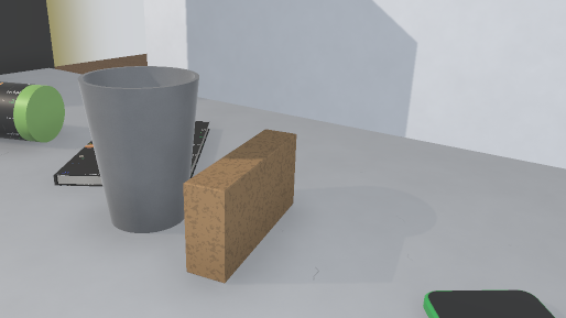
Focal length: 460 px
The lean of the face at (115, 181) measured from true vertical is 7°.
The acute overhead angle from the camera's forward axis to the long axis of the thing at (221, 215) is 21°.
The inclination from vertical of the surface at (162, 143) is 6°.
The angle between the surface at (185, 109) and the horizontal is 83°.
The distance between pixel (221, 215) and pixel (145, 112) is 0.09 m.
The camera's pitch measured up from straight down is 69°.
